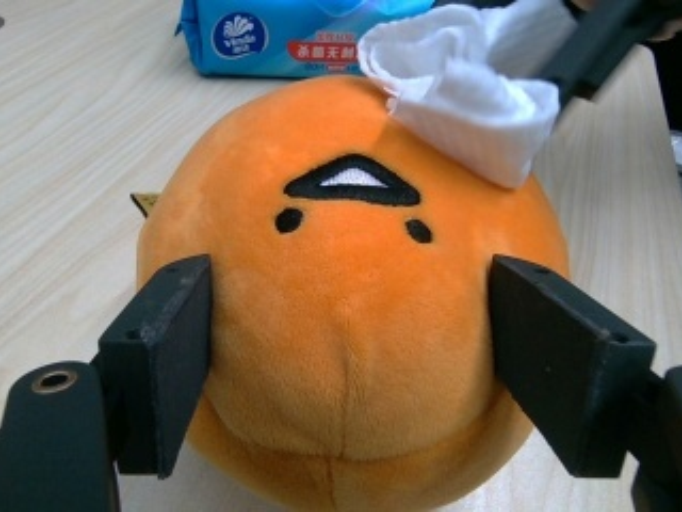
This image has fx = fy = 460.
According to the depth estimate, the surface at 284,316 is 8.1 centimetres from the camera.
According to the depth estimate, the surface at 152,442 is 6.4 centimetres from the camera.
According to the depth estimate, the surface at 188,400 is 7.4 centimetres from the camera.
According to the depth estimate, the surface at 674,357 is 19.8 centimetres from the camera.
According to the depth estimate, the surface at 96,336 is 17.6 centimetres from the camera.
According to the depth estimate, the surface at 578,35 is 13.8 centimetres from the camera.
